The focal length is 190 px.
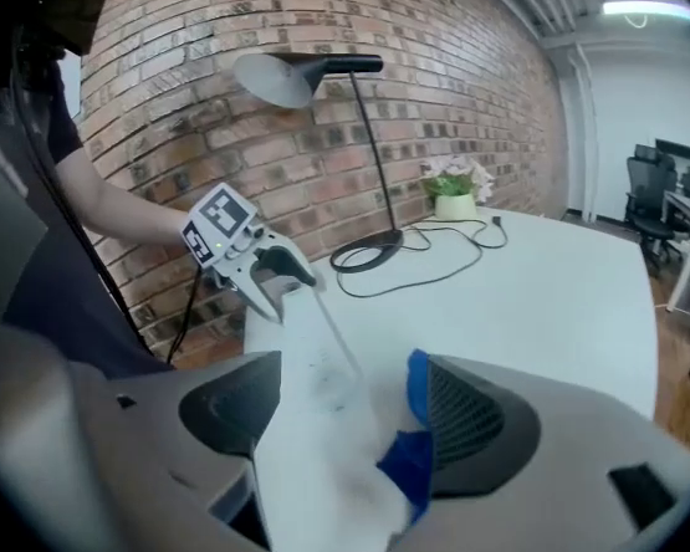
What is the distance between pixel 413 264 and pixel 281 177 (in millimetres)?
348

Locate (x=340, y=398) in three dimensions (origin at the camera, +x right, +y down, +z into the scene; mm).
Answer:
(-6, 125, 174)

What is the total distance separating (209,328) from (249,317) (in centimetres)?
22.2

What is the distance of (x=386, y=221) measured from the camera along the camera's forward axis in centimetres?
53.8

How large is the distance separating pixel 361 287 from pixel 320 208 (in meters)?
0.239

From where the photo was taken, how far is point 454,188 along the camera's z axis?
46.8cm

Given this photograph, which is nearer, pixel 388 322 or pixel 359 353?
pixel 359 353

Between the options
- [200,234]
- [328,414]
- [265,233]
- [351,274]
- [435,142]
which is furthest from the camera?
[435,142]

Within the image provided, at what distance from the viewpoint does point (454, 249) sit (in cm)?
36.5

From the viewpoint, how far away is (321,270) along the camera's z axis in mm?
437

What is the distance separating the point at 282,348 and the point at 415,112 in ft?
2.306

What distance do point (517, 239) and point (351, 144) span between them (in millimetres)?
468

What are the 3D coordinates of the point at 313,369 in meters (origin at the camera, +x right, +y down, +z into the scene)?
(-0.037, 0.111, 0.212)

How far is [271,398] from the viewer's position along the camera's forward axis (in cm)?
8.7

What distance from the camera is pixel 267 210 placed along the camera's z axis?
40.2cm

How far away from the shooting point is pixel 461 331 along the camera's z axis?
20.0 cm

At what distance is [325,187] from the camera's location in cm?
43.2

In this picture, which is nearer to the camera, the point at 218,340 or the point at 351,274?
the point at 351,274

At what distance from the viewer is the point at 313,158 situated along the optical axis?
0.394 m

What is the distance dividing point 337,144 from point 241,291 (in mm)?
400

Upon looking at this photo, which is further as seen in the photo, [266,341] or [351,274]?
[351,274]

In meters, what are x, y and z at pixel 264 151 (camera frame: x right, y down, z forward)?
(-0.182, -0.272, 0.346)

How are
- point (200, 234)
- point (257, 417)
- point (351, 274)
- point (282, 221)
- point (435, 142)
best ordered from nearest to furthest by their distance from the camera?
1. point (257, 417)
2. point (200, 234)
3. point (351, 274)
4. point (282, 221)
5. point (435, 142)
